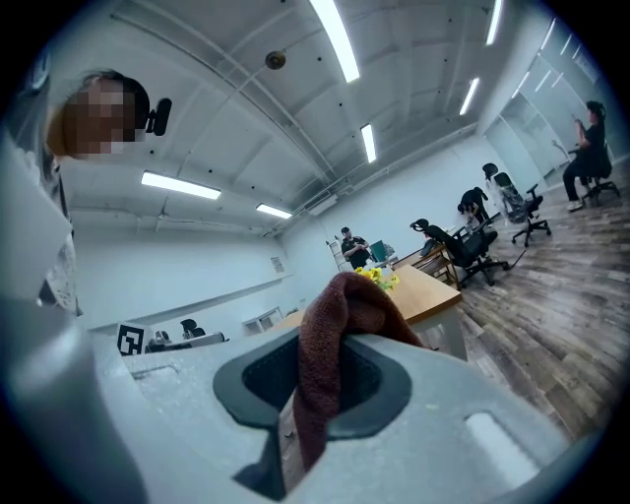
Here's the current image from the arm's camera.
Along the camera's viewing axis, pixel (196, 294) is 2.39 meters out.
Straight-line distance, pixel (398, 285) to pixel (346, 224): 4.10 meters.
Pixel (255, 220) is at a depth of 4.20 meters.
